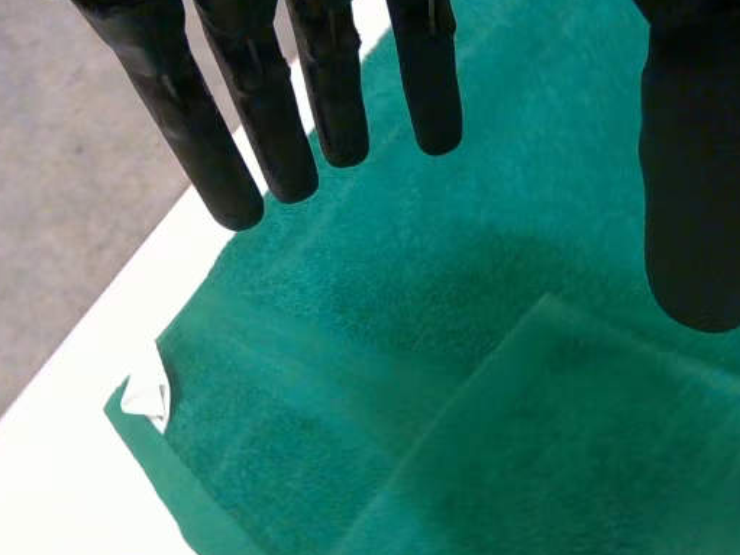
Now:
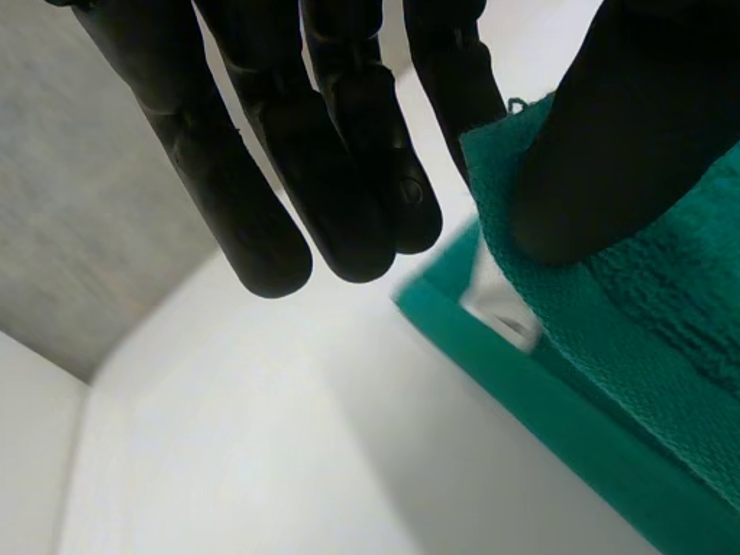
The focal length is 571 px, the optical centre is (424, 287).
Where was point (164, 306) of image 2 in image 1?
[7, 414]
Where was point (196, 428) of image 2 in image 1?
[39, 535]
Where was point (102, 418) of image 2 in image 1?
out of view
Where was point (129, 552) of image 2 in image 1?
out of view
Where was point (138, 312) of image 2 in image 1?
out of view
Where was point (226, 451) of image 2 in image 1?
[68, 551]
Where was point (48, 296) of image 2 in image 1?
out of view
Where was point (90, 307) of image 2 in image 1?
out of view
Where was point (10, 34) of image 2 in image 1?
out of view
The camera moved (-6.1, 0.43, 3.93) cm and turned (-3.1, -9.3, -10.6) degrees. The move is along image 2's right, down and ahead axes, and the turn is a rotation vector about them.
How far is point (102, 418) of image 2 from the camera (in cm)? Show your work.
Same point in image 1: out of view, so can't triangulate
Estimated depth ≈ 47.0 cm
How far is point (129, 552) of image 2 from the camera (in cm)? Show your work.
Same point in image 1: out of view, so can't triangulate
Estimated depth ≈ 31.9 cm
